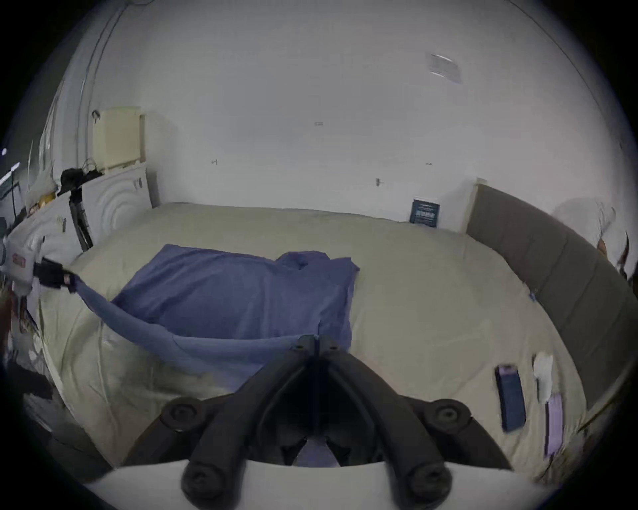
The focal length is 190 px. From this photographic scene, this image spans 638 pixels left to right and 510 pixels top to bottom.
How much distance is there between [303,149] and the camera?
0.893 meters

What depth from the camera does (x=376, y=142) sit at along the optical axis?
2.738 feet

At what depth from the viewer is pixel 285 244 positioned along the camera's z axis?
615 mm

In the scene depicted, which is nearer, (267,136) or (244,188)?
(267,136)

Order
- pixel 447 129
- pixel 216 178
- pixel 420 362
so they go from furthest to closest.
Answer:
pixel 216 178, pixel 447 129, pixel 420 362

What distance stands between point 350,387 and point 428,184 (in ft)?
3.685

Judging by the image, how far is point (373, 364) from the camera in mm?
276

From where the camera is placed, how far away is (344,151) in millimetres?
879

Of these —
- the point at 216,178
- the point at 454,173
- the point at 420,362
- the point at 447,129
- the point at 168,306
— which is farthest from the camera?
the point at 216,178

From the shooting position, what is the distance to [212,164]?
3.159ft

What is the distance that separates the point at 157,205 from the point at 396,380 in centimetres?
180.0

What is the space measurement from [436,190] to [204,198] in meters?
1.444

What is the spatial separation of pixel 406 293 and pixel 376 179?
71.3 cm

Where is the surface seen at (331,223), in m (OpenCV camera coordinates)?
(0.056, -0.142, 0.825)

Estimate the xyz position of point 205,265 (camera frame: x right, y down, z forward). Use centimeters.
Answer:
(-31.0, 2.6, 45.5)

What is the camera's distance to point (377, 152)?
860 millimetres

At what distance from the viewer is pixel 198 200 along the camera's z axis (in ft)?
3.580

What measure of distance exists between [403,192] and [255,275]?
895 mm

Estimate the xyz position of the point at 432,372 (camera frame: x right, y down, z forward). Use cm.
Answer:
(19.9, 20.7, 25.2)

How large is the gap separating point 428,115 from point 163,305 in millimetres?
1314

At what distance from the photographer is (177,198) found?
3.595ft

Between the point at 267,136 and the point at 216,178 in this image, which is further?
the point at 216,178
